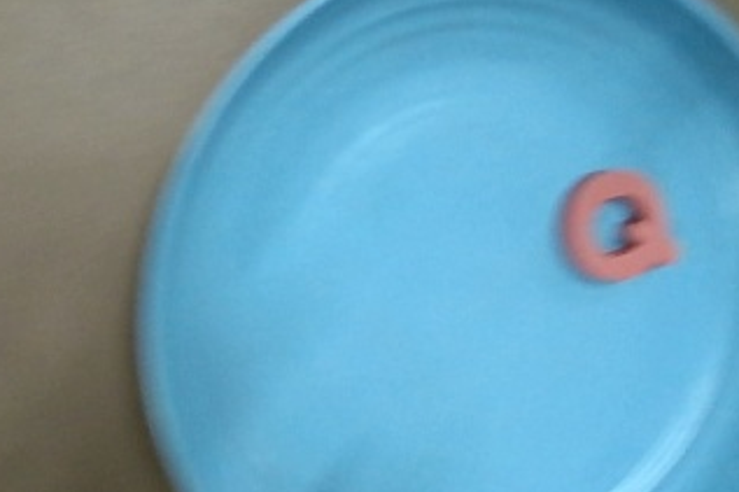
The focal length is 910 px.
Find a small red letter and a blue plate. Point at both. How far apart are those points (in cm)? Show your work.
Small red letter: at (644, 250), depth ~ 26.3 cm
Blue plate: at (402, 367), depth ~ 25.8 cm
Offset across the image ~ 7.9 cm
Depth offset = 26.3 - 25.8 = 0.5 cm
Total distance = sqrt(offset across the image**2 + depth offset**2) = sqrt(7.9**2 + 0.5**2) = 7.9 cm
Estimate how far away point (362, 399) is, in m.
0.256
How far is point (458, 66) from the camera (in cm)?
25.3
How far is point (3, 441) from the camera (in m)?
0.240
